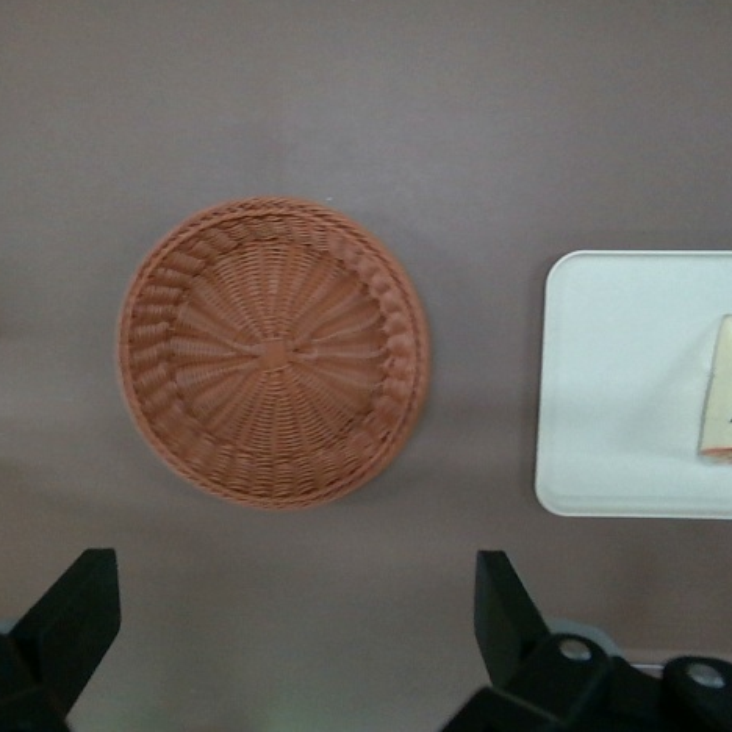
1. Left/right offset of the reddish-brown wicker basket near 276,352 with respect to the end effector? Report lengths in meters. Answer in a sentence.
The off-center distance of the reddish-brown wicker basket near 276,352 from the gripper centerline is 0.055 meters to the left.
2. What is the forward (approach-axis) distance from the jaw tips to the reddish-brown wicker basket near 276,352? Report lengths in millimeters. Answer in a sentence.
The forward offset of the reddish-brown wicker basket near 276,352 from the gripper's fingertips along the tool axis is 442 millimeters.
